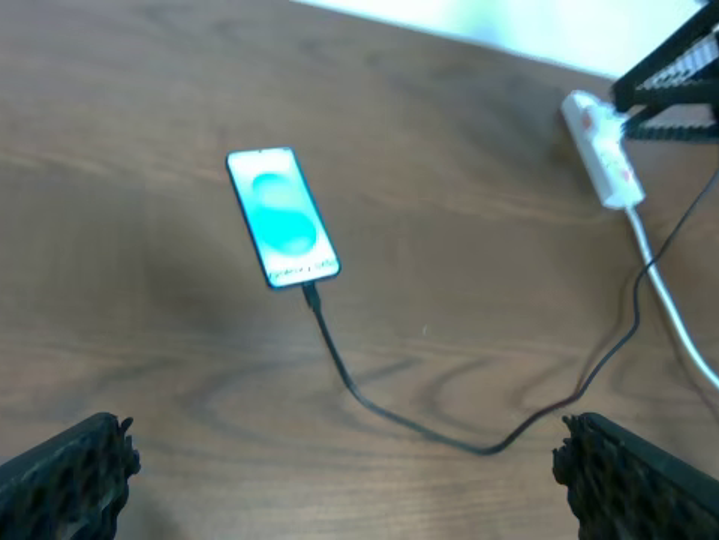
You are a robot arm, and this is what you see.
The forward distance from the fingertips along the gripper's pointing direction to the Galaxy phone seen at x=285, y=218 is 0.39 m.
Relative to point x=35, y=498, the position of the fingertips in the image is higher.
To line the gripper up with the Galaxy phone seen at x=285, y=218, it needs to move 0.06 m left.
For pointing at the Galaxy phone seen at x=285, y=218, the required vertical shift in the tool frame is down.
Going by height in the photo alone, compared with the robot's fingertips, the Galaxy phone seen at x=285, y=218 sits higher.
